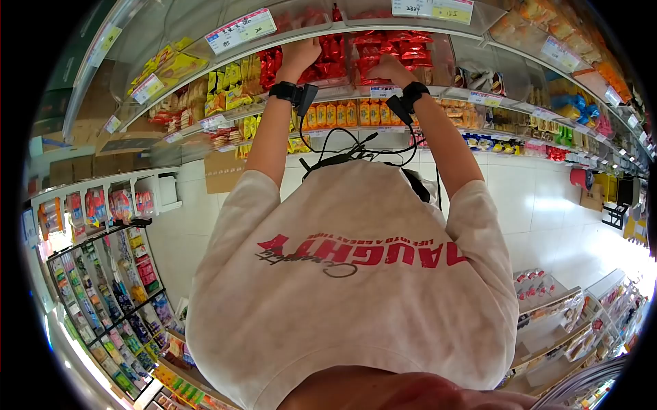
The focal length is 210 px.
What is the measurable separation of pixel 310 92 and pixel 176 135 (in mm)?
586

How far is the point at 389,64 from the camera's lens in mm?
344

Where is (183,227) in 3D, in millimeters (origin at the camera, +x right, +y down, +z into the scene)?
(-1630, 183, 1689)

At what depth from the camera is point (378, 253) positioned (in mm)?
261

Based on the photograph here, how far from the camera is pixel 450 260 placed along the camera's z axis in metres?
0.238

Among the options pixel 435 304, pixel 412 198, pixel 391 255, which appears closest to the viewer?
pixel 435 304

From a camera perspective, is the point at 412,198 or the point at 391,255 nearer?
the point at 391,255

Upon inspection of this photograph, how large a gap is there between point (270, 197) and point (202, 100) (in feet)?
1.789

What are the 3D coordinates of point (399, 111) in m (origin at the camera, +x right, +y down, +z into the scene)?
(0.114, -0.201, 0.386)

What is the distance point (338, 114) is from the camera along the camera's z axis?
0.741 meters

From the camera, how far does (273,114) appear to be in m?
0.339

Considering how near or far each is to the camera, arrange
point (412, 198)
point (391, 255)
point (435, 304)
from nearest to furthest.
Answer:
point (435, 304) < point (391, 255) < point (412, 198)

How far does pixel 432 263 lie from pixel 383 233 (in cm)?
8.5

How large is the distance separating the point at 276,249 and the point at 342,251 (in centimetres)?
8.6

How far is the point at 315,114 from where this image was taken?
74.7 centimetres

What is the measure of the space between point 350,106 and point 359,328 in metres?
0.749

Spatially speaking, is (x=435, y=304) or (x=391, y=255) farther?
(x=391, y=255)

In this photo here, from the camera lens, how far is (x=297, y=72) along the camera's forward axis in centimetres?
34.0

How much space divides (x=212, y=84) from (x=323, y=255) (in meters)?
0.684

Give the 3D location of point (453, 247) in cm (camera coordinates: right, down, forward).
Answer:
(14.6, 5.0, 24.9)

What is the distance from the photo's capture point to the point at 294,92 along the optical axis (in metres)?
0.355

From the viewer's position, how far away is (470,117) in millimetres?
665
